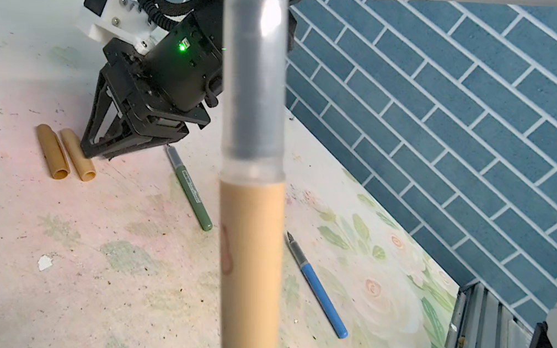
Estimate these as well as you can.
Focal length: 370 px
3D distance between the point at column 306, row 166 and the point at column 311, row 231:
0.142 m
depth at the point at column 247, row 337:
0.063 m
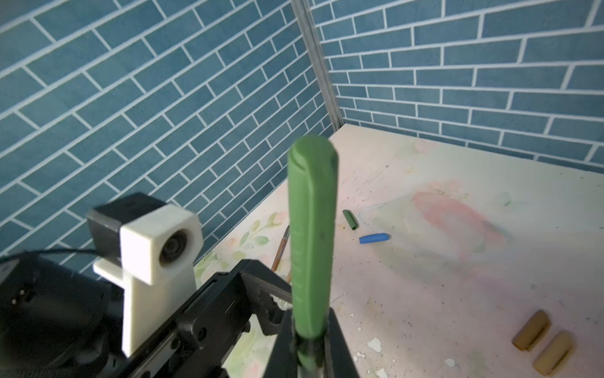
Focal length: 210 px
3D distance between the point at column 157, row 125 and the point at column 379, row 47:
0.568 m
depth at the point at column 122, row 52:
0.433 m
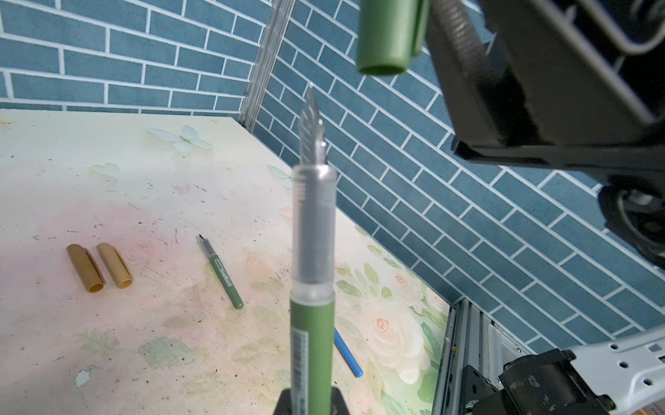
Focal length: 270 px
3D distance between the point at column 21, row 271 and the point at column 75, row 128:
0.273 m
depth at the point at column 606, row 337:
0.557 m
